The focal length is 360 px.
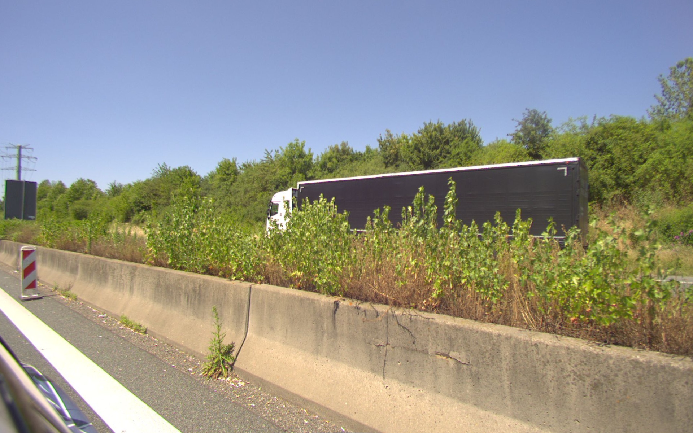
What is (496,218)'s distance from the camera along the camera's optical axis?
2924 millimetres

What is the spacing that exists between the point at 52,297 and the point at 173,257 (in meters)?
4.18

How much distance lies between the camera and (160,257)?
17.2ft

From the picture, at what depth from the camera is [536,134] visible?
82.0 feet

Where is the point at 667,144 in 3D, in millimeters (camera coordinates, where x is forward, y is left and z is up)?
(20850, -18886, 3997)

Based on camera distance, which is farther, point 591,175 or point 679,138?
point 679,138

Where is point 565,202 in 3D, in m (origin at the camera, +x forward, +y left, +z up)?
(11.95, -7.44, 0.40)

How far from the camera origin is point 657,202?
179cm

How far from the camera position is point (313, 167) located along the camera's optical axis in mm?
45187

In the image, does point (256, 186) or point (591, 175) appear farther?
point (256, 186)

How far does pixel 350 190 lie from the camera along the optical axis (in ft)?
59.1

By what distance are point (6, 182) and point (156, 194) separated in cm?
4623

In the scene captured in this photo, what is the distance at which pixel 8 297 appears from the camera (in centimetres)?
722

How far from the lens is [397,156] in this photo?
34.5 meters

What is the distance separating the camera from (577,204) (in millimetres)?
11657

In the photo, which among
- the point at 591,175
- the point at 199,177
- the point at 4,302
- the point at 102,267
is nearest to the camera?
the point at 102,267

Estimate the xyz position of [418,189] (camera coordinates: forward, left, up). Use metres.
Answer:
(3.13, -0.67, 0.22)

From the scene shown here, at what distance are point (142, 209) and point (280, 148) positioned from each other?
35.9 m

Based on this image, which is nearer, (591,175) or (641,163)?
(641,163)

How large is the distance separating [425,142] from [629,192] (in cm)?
2089

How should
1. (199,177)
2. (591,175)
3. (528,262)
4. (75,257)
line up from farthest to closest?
(199,177), (591,175), (75,257), (528,262)

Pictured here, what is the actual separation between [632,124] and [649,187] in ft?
50.7

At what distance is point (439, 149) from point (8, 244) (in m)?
27.6
